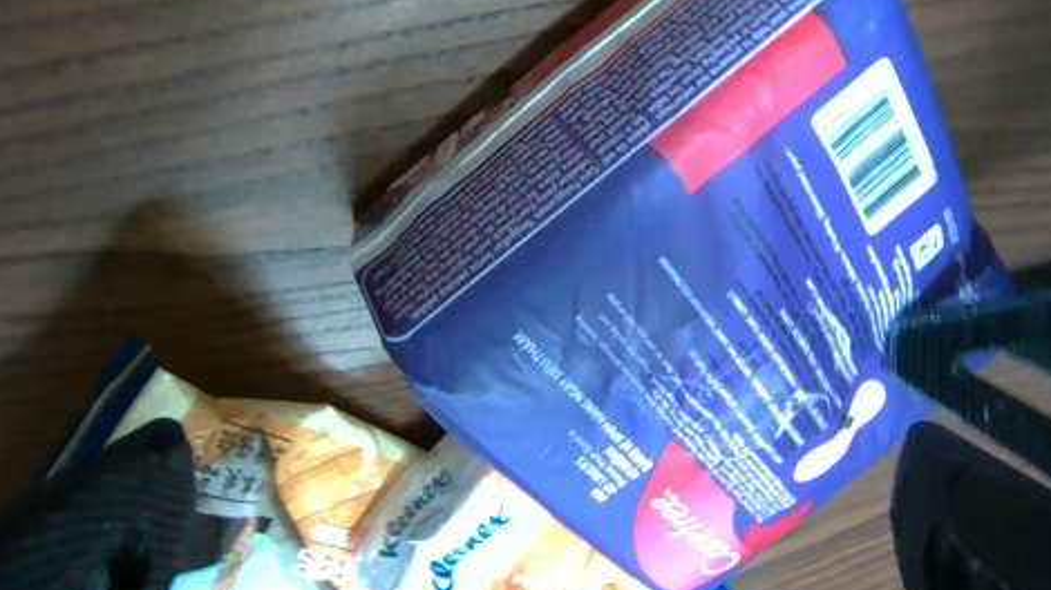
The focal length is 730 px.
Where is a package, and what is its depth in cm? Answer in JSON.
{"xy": [651, 251], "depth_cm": 13.6}
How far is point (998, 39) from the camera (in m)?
0.210
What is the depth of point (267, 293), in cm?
17.4
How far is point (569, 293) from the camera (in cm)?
13.5
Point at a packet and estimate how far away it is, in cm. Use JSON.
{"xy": [464, 539], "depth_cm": 17.8}
